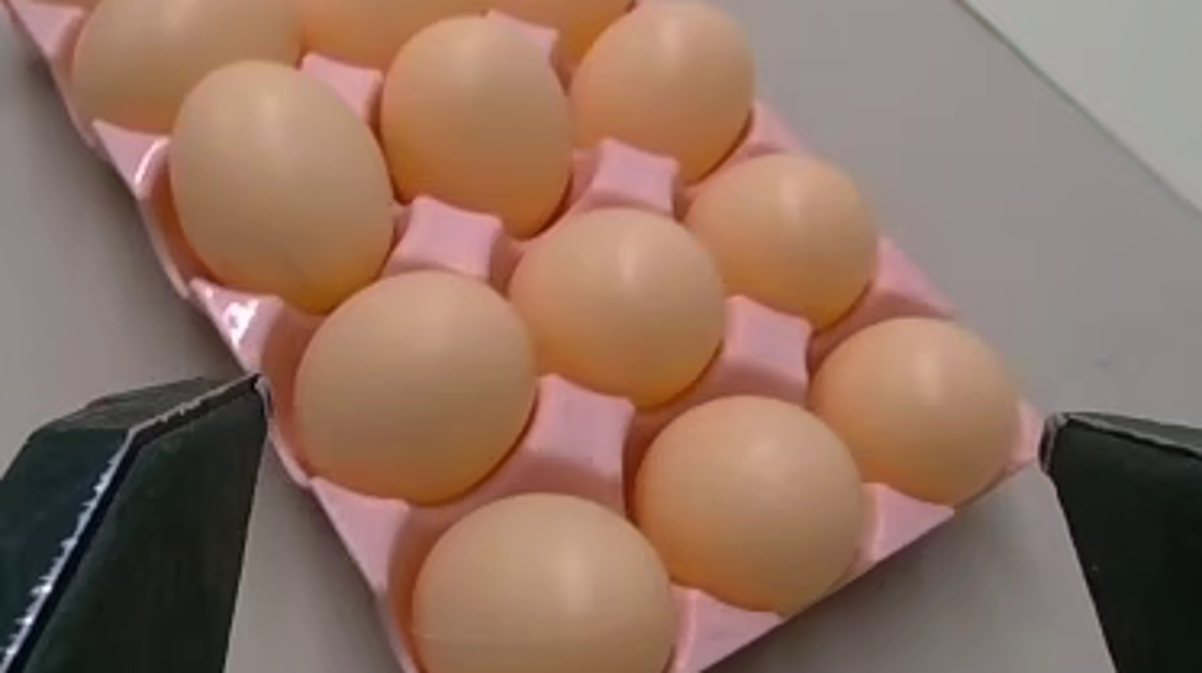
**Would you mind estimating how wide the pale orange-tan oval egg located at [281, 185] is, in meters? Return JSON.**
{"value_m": 0.044}

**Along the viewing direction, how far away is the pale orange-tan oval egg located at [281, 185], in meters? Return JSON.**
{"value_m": 0.230}

